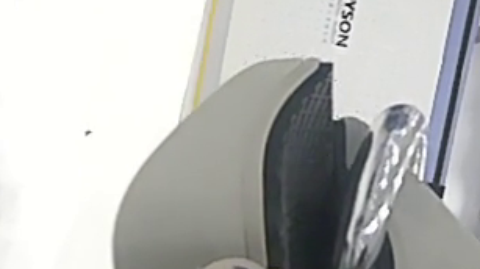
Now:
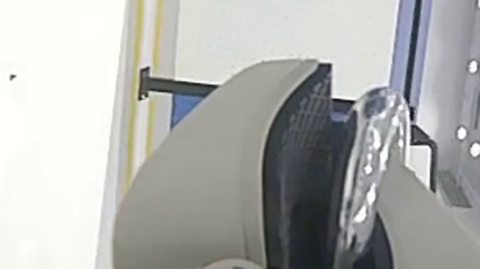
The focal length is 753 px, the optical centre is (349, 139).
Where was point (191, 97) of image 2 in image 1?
hidden
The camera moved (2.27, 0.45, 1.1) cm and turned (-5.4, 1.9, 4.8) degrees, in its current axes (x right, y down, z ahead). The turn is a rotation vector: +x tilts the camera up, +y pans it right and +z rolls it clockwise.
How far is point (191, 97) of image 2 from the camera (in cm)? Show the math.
Same point in image 1: hidden, so can't triangulate
Depth by eye ~ 317.3 cm
